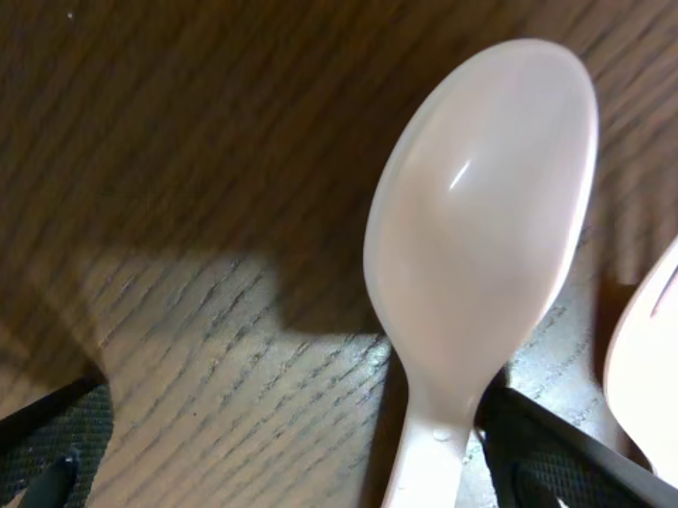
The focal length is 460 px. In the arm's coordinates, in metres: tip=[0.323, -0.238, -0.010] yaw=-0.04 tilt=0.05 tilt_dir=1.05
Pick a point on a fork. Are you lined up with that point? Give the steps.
Fork: pixel (675, 385)
Going straight down, the gripper lands at: (292, 418)
Error right in the picture ≈ 0.071 m
Error up in the picture ≈ 0.014 m
Picture right, in the arm's axes = (cos(yaw), sin(yaw)) = (cos(-0.04), sin(-0.04)) = (0.999, -0.040)
Picture up, in the arm's axes = (-sin(yaw), cos(yaw)) = (0.040, 0.999)
Move = error right × picture right + error up × picture up = 0.071 × (0.999, -0.040) + 0.014 × (0.040, 0.999) = (0.071, 0.011) m
Goal = tip + move = (0.323, -0.238) + (0.071, 0.011) = (0.394, -0.227) m
Distance to move = √(0.071² + 0.011²) = 0.072 m
Lined up (within 0.02 m)? 0.072 ≥ 0.02, so no
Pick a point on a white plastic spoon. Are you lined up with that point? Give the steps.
White plastic spoon: pixel (478, 209)
Going straight down, the gripper lands at: (292, 418)
Error right in the picture ≈ 0.029 m
Error up in the picture ≈ 0.047 m
Picture right, in the arm's axes = (cos(yaw), sin(yaw)) = (cos(-0.04), sin(-0.04)) = (0.999, -0.040)
Picture up, in the arm's axes = (-sin(yaw), cos(yaw)) = (0.040, 0.999)
Move = error right × picture right + error up × picture up = 0.029 × (0.999, -0.040) + 0.047 × (0.040, 0.999) = (0.031, 0.046) m
Goal = tip + move = (0.323, -0.238) + (0.031, 0.046) = (0.354, -0.192) m
Distance to move = √(0.031² + 0.046²) = 0.055 m
Lined up (within 0.02 m)? 0.055 ≥ 0.02, so no
